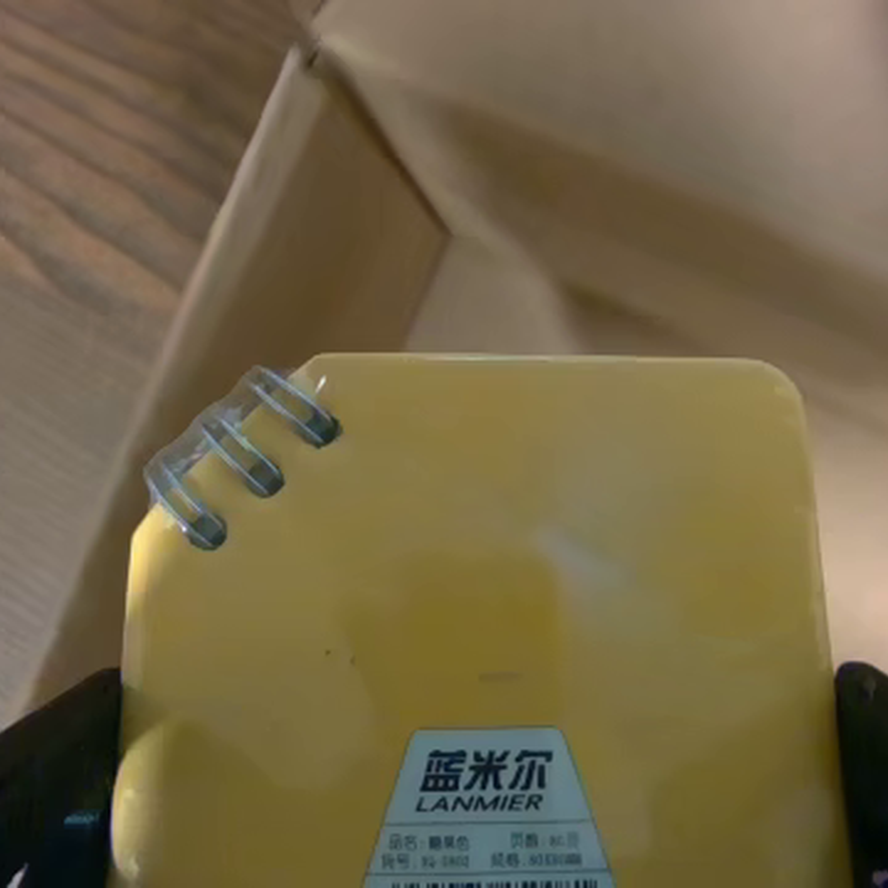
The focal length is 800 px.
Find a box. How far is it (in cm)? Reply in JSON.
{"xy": [563, 173], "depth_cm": 13.0}
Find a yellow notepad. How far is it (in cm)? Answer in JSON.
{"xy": [474, 649], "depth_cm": 8.4}
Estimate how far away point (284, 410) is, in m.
0.090
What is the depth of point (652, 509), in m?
0.088
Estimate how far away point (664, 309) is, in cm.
19.0
